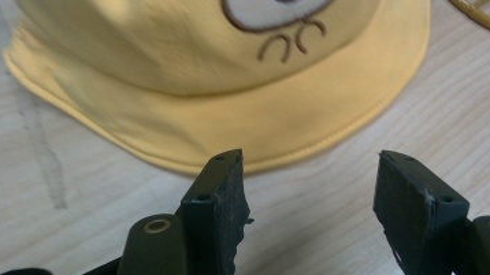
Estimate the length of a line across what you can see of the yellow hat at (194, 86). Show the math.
Physical span: about 19.3 cm
Edge pixels: (26, 86), (403, 86)
Span in the image = 403 - 26 = 377 px
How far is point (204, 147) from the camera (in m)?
0.135
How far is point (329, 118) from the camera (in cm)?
14.4
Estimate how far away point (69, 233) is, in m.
0.136
